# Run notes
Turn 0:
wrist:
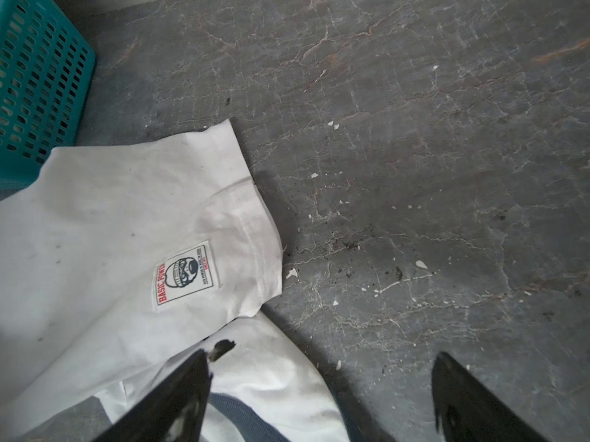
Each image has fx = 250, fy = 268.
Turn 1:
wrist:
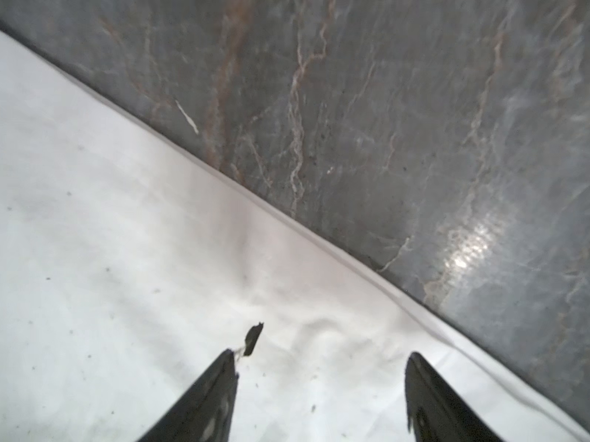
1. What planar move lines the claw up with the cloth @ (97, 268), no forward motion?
Left: 12.2 centimetres / up: 0.5 centimetres
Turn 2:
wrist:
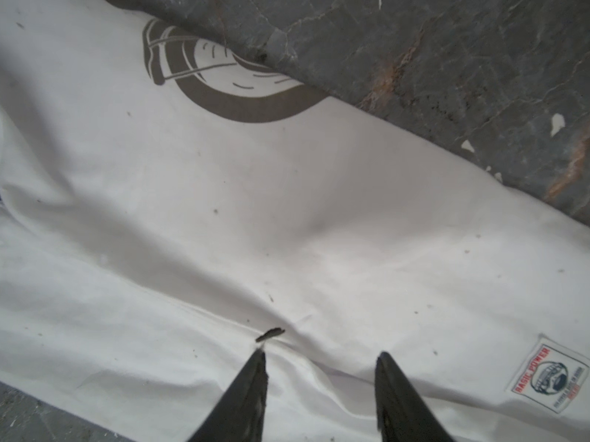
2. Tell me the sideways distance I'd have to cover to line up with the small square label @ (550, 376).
Right: 13.3 centimetres
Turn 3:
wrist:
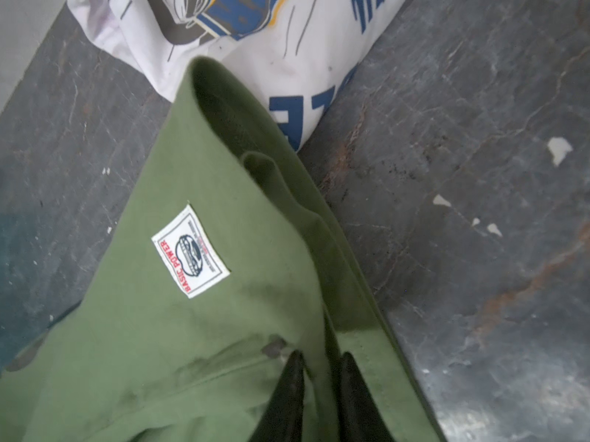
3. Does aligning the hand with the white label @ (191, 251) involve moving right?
No
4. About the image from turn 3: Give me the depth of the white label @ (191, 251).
13.6 centimetres
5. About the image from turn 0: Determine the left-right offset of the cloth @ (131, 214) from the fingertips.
Left: 17.3 centimetres
